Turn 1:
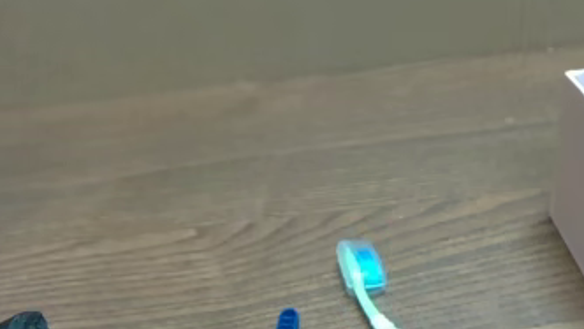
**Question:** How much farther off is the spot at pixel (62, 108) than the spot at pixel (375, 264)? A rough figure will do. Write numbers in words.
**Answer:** twenty-eight centimetres

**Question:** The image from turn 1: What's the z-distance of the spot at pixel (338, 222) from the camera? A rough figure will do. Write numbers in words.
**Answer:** thirty-nine centimetres

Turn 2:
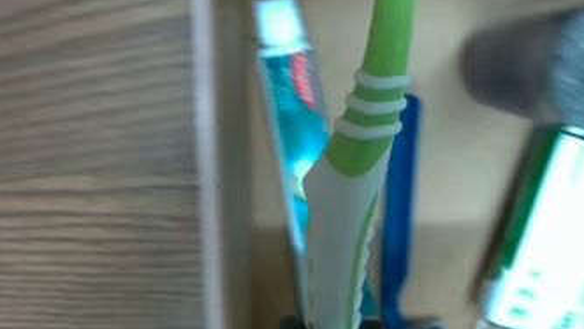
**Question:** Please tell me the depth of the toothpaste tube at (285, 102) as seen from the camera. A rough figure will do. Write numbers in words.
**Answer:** twenty-three centimetres

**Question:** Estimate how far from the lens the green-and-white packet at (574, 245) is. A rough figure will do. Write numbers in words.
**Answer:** twenty-three centimetres

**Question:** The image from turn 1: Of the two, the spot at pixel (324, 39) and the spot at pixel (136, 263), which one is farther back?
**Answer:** the spot at pixel (324, 39)

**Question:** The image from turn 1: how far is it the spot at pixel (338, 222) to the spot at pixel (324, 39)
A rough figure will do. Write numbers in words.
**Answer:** twenty-six centimetres

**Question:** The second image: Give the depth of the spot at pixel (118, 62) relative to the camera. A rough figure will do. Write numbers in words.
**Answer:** twenty-five centimetres

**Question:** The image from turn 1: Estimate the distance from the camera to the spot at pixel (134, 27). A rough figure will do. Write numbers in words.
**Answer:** fifty-eight centimetres

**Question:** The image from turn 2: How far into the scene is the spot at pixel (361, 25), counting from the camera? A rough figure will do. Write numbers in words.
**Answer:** twenty-four centimetres

